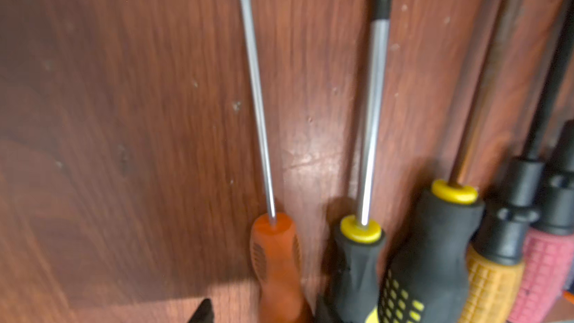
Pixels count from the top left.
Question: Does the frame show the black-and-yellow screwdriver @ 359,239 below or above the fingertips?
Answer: above

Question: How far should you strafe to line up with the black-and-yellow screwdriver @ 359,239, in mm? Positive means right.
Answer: 34

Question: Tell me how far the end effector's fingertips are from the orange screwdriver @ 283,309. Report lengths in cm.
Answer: 1

